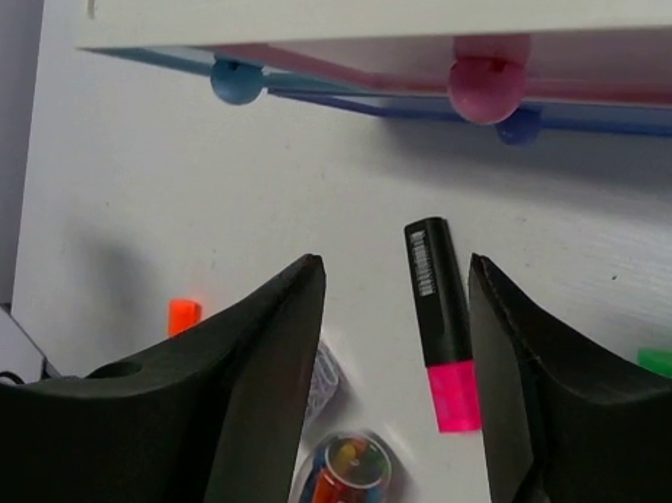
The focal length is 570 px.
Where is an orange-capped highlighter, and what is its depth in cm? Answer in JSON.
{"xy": [185, 310], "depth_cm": 43.8}
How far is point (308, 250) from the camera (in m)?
0.363
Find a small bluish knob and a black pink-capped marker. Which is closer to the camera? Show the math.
Small bluish knob: at (237, 81), depth ≈ 20.6 cm
Black pink-capped marker: at (440, 303), depth ≈ 27.9 cm
Comparison: 20.6 < 27.9
Answer: small bluish knob
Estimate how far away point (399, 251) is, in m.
0.314
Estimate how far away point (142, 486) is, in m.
0.058
